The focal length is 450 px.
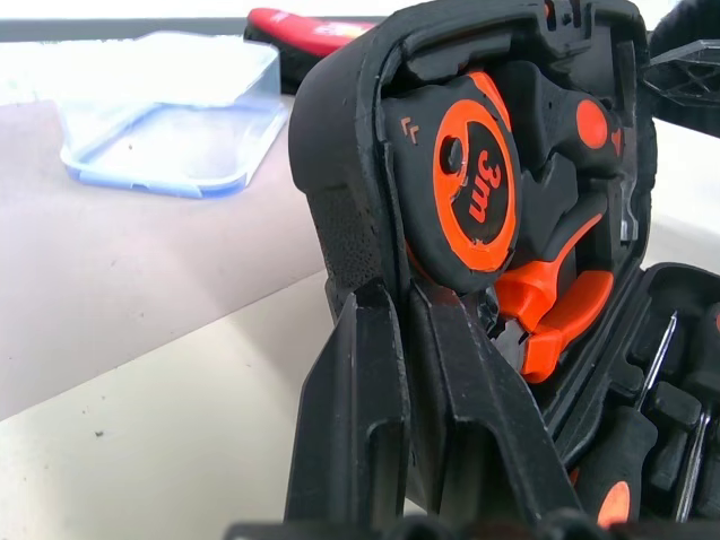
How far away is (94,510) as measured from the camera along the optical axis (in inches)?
5.48

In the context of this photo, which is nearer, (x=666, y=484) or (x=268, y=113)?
(x=666, y=484)

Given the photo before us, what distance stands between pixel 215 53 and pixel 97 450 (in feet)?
1.128

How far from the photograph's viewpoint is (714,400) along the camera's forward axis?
172 mm

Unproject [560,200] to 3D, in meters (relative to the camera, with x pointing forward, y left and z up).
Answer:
(0.155, -0.070, 0.024)

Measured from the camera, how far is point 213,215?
27.7 centimetres

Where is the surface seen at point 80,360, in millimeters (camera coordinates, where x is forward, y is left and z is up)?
(182, 115, -38)

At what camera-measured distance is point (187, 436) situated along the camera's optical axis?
162 mm

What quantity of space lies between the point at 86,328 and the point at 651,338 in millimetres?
251

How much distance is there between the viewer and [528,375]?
156mm

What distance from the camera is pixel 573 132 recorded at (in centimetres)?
15.4

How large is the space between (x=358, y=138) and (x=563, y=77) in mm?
103

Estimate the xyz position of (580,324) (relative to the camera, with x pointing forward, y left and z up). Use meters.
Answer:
(0.175, -0.087, -0.022)

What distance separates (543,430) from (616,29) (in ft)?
0.648

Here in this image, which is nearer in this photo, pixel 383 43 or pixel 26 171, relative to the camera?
pixel 383 43

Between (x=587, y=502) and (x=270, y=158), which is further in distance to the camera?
(x=270, y=158)

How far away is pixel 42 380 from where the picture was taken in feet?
0.566

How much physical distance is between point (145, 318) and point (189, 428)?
2.53 inches

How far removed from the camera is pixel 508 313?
0.143 meters

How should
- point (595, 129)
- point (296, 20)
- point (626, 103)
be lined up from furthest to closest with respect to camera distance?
point (296, 20), point (626, 103), point (595, 129)

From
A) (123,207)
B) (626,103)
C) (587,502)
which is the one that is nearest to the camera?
(587,502)

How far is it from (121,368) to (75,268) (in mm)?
76

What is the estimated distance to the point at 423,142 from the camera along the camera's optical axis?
0.093m
